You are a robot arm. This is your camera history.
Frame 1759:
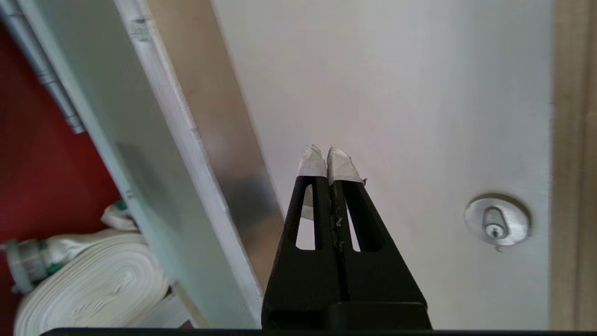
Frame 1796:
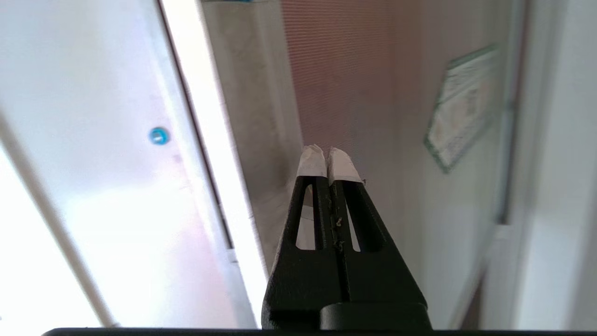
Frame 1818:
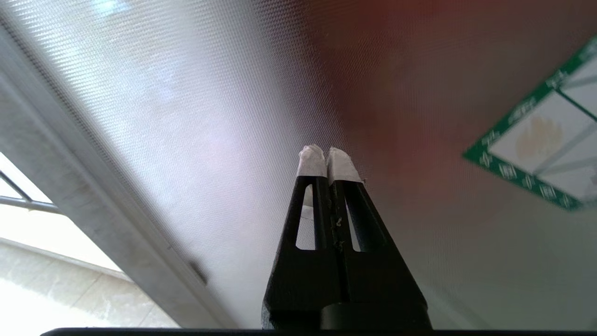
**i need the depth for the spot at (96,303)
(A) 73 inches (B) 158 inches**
(A) 73 inches

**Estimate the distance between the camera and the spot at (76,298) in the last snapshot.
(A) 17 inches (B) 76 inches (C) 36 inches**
(B) 76 inches

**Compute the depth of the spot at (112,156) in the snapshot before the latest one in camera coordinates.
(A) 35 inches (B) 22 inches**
(A) 35 inches

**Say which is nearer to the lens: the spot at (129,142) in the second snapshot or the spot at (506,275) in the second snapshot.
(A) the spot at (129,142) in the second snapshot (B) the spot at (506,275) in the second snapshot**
(B) the spot at (506,275) in the second snapshot

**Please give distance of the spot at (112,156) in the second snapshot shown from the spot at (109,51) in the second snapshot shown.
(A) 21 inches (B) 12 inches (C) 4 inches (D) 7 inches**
(B) 12 inches

